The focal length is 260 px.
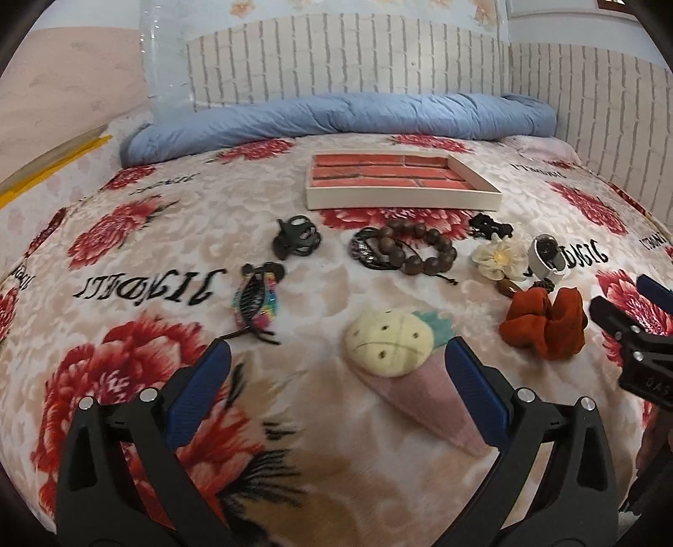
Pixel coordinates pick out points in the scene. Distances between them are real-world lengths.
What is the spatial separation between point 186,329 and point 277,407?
0.114 metres

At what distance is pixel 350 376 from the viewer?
0.560ft

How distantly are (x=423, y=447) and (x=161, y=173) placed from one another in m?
0.966

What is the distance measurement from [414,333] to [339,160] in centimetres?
48.4

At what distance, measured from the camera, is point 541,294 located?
0.552 ft

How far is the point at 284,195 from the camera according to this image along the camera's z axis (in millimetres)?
430

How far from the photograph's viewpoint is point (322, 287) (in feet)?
0.826

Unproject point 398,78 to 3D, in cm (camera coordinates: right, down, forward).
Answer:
(32.4, -98.8, 106.3)

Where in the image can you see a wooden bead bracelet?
(420, 248)

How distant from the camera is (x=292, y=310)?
0.748 feet

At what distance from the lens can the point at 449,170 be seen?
21.10 inches

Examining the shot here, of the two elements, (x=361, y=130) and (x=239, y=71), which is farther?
(x=239, y=71)

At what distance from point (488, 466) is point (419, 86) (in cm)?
151.1

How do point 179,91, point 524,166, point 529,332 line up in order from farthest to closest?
point 179,91 > point 524,166 > point 529,332

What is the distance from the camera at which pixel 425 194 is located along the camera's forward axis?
1.190 ft

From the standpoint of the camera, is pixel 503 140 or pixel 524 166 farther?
pixel 503 140

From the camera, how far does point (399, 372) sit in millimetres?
144

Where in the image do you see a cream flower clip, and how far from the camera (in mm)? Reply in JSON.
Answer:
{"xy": [499, 256], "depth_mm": 243}

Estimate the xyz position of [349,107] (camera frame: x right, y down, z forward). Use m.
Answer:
(0.049, -0.588, 0.829)

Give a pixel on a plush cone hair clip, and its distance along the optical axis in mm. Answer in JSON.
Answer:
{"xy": [395, 349], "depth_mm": 146}
